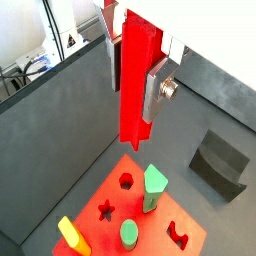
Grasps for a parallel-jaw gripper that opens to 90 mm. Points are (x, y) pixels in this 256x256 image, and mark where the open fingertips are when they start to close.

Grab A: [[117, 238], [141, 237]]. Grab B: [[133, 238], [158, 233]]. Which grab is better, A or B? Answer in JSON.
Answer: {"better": "A", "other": "finger_hits_object"}

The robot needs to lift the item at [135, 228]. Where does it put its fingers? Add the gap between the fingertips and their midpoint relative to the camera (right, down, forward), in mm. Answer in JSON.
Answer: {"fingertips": [[115, 236], [142, 237]], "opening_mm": 53, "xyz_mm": [8, 160, 309]}

